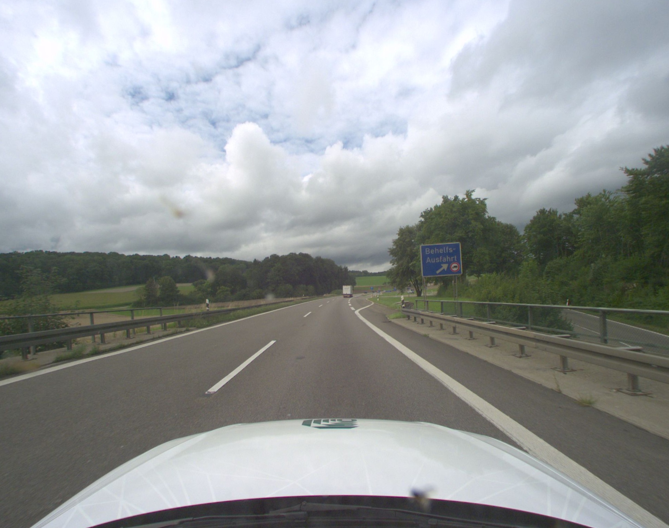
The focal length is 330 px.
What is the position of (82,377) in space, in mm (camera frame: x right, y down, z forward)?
(-4600, 2050, 5822)

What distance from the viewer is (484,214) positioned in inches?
1718

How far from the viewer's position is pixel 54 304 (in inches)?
445

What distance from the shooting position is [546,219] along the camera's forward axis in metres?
69.4

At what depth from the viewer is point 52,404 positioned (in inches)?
174

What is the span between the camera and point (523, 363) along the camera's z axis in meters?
6.55

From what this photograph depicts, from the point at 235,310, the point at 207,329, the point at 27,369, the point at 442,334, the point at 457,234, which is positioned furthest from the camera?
the point at 457,234

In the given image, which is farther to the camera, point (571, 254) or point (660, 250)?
point (571, 254)

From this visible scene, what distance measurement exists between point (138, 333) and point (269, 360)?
8.78 meters

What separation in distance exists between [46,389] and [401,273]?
68.3 metres

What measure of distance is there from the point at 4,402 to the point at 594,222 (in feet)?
201

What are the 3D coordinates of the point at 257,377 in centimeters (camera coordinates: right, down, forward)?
(-142, 205, 592)

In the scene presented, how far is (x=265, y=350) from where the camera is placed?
29.0 feet

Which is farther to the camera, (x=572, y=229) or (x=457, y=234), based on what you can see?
(x=572, y=229)

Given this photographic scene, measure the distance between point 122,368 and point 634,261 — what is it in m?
51.5

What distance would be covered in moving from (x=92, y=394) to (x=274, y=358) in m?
3.62

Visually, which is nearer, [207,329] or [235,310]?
[207,329]

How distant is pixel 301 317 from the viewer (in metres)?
21.8

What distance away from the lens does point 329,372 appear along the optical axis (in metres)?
6.29

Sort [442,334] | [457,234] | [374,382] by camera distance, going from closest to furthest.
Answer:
[374,382] < [442,334] < [457,234]

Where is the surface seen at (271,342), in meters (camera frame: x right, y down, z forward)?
(-2.01, 2.46, 10.36)

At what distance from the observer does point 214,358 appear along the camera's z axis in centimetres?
777

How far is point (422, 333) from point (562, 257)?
65357mm
